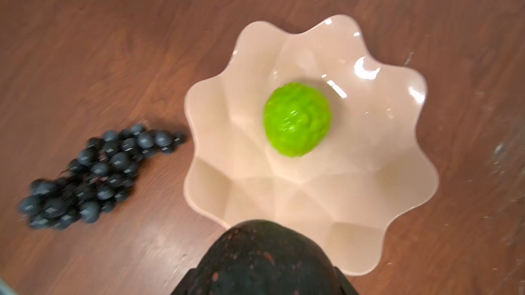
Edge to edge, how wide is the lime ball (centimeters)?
7.0cm.
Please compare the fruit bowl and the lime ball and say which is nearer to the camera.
The lime ball.
